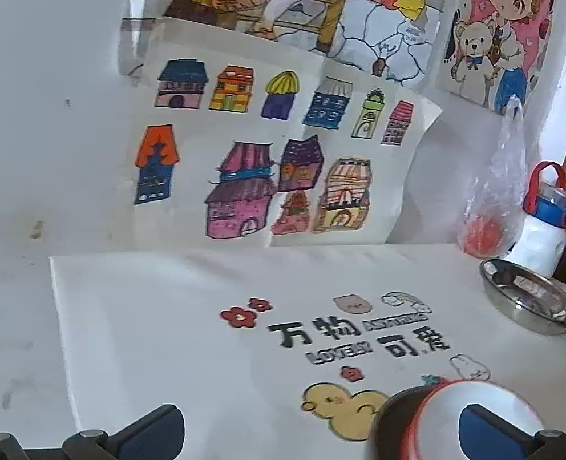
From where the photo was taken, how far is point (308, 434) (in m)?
0.254

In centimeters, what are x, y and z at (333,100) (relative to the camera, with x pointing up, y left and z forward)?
(15.0, -5.5, 47.3)

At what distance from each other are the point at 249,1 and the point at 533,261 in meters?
0.572

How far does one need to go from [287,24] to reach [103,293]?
313 millimetres

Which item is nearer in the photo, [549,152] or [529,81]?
[529,81]

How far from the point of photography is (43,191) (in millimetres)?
357

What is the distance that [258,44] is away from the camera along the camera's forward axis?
0.403 meters

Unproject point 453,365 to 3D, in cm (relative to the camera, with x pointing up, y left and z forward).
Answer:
(-12.3, -15.8, 35.9)

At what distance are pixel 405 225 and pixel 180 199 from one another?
34.8 centimetres

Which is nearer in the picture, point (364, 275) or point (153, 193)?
point (153, 193)

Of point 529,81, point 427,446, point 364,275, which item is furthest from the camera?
point 529,81

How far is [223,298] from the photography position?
385mm

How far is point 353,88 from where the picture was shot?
47.9 centimetres

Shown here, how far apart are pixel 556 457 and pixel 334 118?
455 mm

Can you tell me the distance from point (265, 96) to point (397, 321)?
269 mm

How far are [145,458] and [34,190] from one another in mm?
333

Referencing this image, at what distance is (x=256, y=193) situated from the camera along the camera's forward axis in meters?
0.474

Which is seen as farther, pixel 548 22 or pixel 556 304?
pixel 548 22

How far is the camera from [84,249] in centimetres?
40.0

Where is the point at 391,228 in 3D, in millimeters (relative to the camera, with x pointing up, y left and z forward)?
(4, -154, 601)

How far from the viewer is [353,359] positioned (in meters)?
0.339

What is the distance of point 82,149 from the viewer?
14.25 inches

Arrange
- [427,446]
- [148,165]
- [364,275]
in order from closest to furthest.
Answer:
1. [427,446]
2. [148,165]
3. [364,275]
